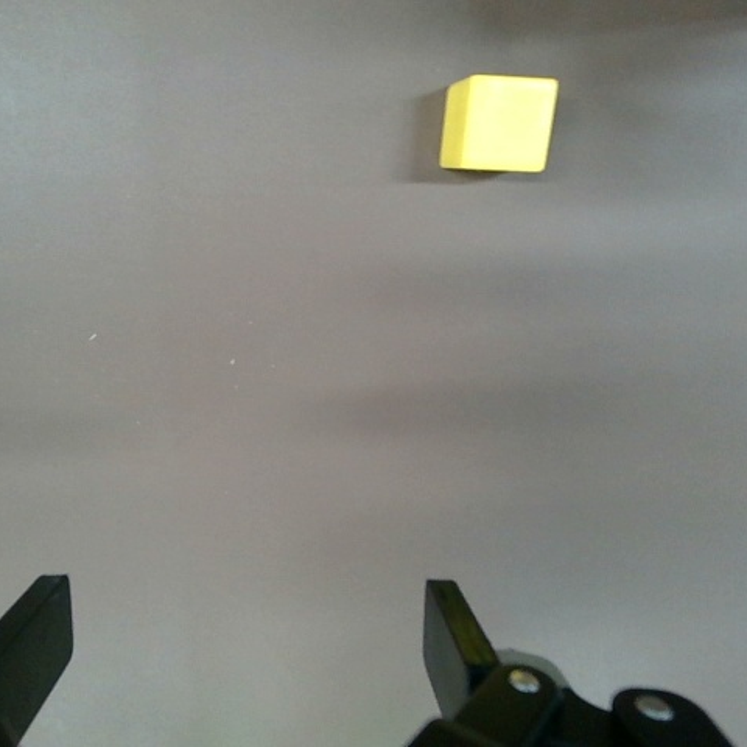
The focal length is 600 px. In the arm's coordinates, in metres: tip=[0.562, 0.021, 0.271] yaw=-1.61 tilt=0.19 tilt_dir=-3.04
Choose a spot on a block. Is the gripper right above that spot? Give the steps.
Block: pixel (498, 115)
Going straight down, the gripper lands at: (263, 344)
Gap right in the image ≈ 0.135 m
Gap up in the image ≈ 0.144 m
Image right, in the arm's axes = (cos(yaw), sin(yaw)) = (cos(-1.61), sin(-1.61)) = (-0.039, -0.999)
Image up, in the arm's axes = (-sin(yaw), cos(yaw)) = (0.999, -0.039)
Move = gap right × image right + gap up × image up = 0.135 × (-0.039, -0.999) + 0.144 × (0.999, -0.039) = (0.139, -0.140) m
New position = tip + move = (0.562, 0.021) + (0.139, -0.140) = (0.701, -0.119) m
Length of the move = √(0.139² + (-0.140)²) = 0.197 m
Lined up (within 0.02 m)? 0.197 ≥ 0.02, so no
